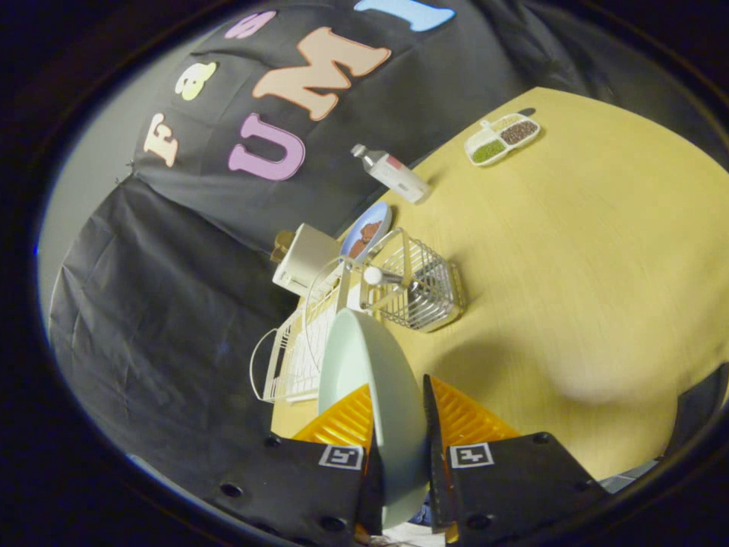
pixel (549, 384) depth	14.0 cm
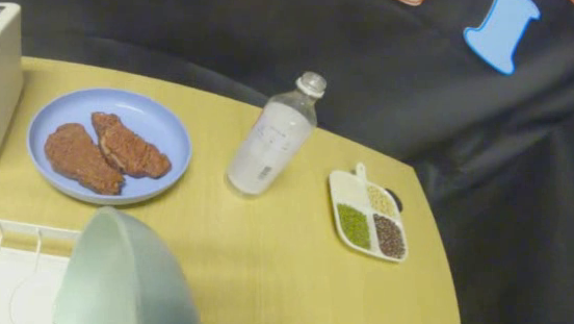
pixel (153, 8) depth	55.3 cm
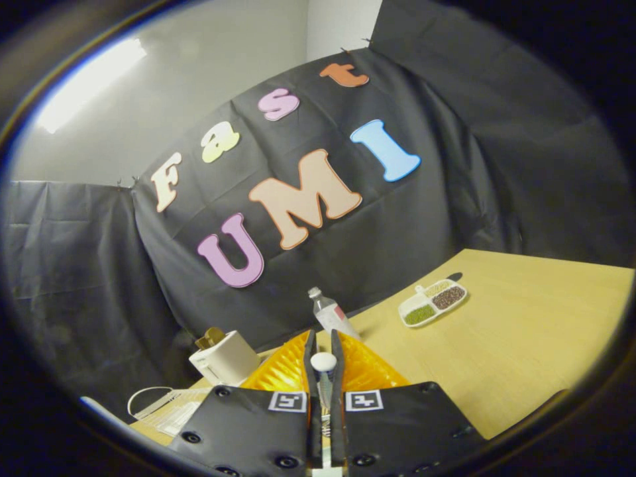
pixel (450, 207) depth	65.4 cm
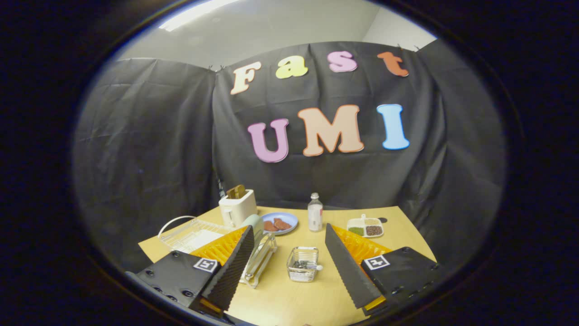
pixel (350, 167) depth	81.8 cm
